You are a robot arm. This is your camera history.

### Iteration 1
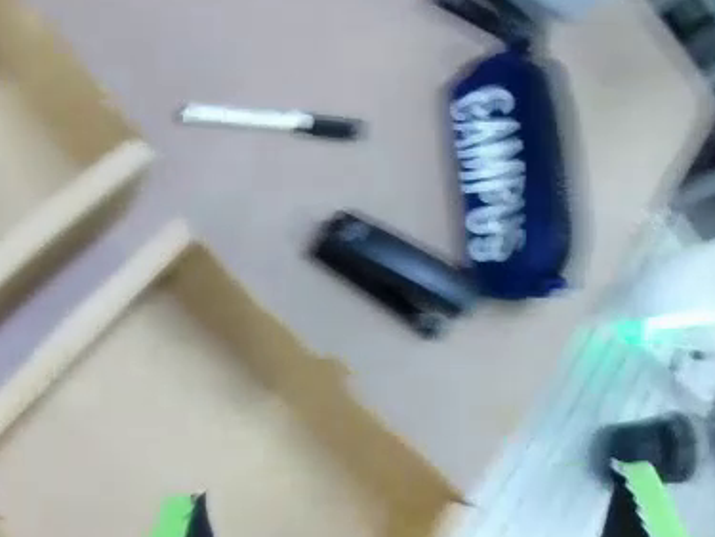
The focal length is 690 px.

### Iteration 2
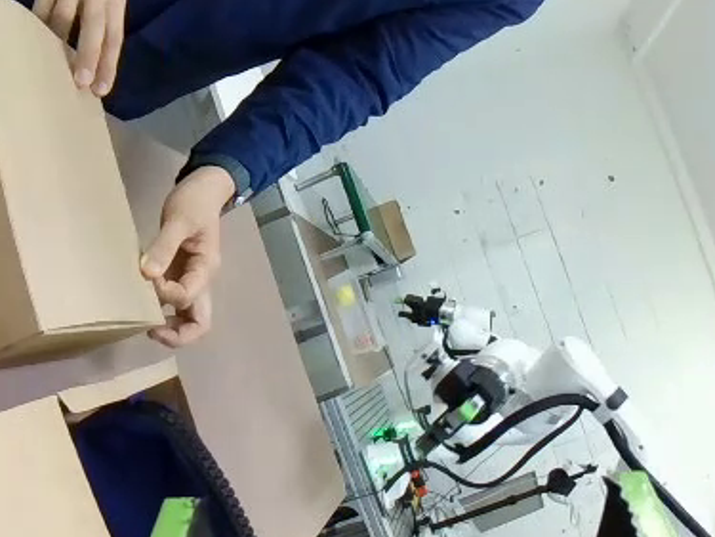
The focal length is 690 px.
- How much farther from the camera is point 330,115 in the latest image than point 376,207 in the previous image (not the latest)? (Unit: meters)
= 0.185
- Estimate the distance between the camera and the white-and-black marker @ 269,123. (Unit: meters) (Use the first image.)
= 0.509
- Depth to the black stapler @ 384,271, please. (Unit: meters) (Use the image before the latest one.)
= 0.476
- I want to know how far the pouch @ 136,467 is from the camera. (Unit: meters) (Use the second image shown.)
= 0.445
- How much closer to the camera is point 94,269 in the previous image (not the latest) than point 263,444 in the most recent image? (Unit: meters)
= 0.485
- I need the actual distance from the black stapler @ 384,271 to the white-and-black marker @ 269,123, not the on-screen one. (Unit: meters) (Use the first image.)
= 0.143
